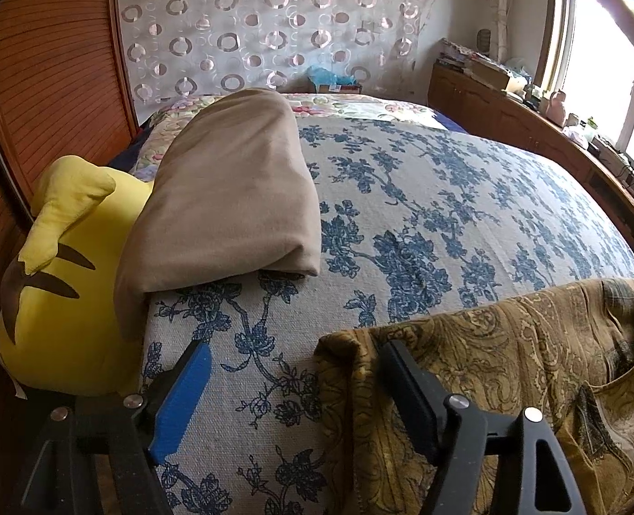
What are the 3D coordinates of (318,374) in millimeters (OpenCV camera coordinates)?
(1, 49, 111)

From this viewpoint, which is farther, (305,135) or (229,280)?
(305,135)

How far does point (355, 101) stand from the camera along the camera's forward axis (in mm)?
1254

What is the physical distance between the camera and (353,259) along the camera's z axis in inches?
6.36

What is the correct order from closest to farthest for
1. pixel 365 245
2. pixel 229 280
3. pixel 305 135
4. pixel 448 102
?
pixel 229 280 → pixel 365 245 → pixel 305 135 → pixel 448 102

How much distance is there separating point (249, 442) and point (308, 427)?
2.4 cm

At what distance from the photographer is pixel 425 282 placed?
155 mm

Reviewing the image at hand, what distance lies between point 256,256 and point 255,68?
1.990 m

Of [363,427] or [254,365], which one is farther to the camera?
[254,365]

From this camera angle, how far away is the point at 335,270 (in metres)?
0.154

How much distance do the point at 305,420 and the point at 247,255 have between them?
0.078 meters

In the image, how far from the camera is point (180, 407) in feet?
0.239

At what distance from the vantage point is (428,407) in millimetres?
71

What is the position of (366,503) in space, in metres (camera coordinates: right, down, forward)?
(0.020, 0.084, 0.069)

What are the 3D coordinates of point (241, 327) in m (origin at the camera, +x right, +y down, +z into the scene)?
(-0.035, 0.032, 0.124)

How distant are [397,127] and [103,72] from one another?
3.113 feet

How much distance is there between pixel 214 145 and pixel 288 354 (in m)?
0.158

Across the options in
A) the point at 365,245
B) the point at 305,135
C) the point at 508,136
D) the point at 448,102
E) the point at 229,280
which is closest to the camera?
the point at 229,280

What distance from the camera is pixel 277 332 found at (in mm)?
124

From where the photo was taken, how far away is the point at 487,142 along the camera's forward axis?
0.362m

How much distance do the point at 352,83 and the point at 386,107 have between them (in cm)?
64.2

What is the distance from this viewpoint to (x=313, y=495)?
77 millimetres

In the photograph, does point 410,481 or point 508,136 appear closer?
point 410,481
